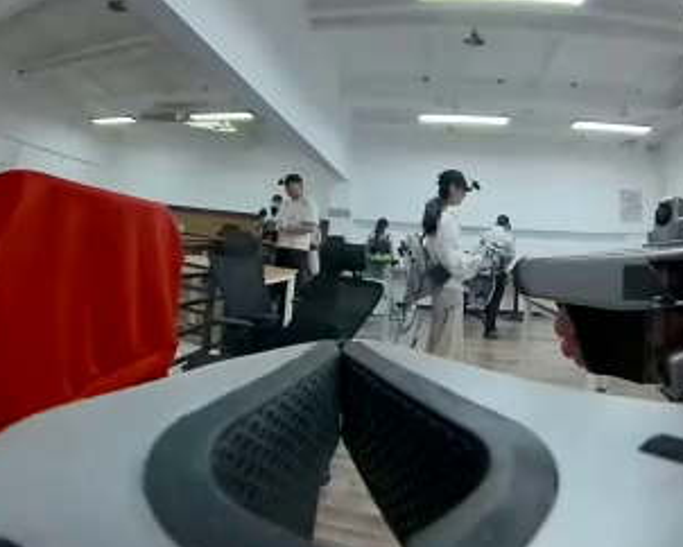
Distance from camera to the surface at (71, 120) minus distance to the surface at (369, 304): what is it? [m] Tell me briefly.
By about 3.50 m.
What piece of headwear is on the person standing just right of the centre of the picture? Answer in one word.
Cap
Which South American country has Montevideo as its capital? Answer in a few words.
Uruguay
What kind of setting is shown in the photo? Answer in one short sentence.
It is a large indoor workspace with white walls and ceiling lights.
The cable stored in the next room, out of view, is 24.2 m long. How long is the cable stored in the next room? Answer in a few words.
24.2 m
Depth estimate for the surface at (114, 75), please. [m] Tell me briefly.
Its depth is about 4.57 m.
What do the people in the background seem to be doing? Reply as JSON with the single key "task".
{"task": "standing and working with equipment at tables"}
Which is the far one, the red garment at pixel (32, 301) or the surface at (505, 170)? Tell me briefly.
The surface at (505, 170), by depth.
